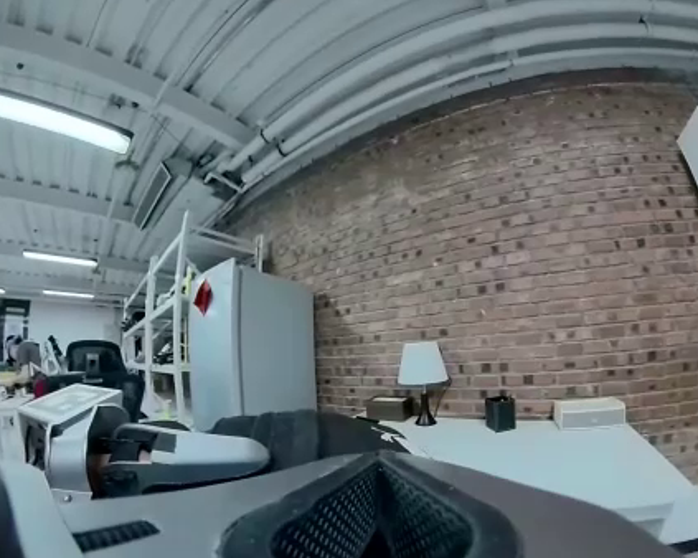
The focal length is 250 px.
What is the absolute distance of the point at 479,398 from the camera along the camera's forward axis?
0.904 meters

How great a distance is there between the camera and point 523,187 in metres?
0.995

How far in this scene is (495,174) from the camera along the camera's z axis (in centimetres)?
109.0

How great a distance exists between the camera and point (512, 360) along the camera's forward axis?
867 millimetres

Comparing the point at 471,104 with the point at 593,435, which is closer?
the point at 593,435

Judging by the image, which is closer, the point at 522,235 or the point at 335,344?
the point at 522,235

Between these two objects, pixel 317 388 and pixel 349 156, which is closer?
pixel 317 388

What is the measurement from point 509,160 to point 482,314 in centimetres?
77.8

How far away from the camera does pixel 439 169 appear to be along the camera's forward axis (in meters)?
1.279

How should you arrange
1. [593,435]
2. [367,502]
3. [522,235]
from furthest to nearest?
[522,235] > [593,435] > [367,502]

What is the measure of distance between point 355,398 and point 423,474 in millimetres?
1341

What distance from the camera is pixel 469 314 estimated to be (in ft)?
3.359

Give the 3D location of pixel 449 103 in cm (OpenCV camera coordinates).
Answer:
(57.3, -109.8, 134.1)

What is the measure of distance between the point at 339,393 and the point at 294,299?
1.971ft

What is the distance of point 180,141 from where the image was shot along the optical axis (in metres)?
2.001

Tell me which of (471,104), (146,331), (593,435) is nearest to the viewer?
(593,435)

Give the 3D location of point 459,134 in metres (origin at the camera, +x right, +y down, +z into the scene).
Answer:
(0.585, -0.827, 1.256)

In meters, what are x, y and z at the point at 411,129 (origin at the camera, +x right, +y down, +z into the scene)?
(0.364, -0.941, 1.456)

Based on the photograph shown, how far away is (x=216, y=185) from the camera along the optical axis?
2234 mm

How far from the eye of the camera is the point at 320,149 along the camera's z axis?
1.915 m

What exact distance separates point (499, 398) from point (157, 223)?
11.694 ft

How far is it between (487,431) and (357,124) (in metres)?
1.939

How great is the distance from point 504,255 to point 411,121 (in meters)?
1.052
